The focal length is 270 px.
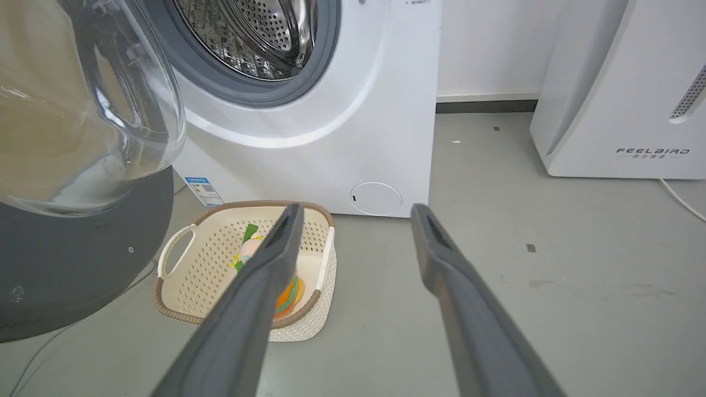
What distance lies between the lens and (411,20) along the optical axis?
0.34m

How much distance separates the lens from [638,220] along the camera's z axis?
55.2cm

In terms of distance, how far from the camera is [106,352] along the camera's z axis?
533mm

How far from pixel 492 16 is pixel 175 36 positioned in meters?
0.77

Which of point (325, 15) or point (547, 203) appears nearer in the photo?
point (325, 15)

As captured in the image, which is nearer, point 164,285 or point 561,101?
point 164,285

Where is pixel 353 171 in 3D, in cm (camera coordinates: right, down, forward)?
(0.5, -4.9, 55.0)

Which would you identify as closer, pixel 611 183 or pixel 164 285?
pixel 164 285

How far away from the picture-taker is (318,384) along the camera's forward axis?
446 mm

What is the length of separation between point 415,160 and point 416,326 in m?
0.30

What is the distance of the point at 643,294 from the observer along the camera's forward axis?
453 millimetres

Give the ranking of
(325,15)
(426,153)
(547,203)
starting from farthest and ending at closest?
(547,203) → (426,153) → (325,15)

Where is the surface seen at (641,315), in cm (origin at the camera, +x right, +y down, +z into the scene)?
(49.3, 20.5, 43.1)

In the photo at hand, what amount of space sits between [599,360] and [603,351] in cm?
1.7

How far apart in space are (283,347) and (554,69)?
0.85 m

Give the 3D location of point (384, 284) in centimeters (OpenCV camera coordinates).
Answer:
(6.9, 18.4, 55.4)

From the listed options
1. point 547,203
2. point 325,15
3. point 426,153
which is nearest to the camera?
point 325,15

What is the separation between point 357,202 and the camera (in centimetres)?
61.6

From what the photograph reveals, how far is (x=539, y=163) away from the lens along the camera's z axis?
0.72 m

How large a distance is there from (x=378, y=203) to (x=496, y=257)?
0.27m

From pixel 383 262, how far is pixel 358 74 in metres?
0.38

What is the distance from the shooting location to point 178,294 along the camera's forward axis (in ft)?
1.55

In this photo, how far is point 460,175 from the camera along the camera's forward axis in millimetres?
739
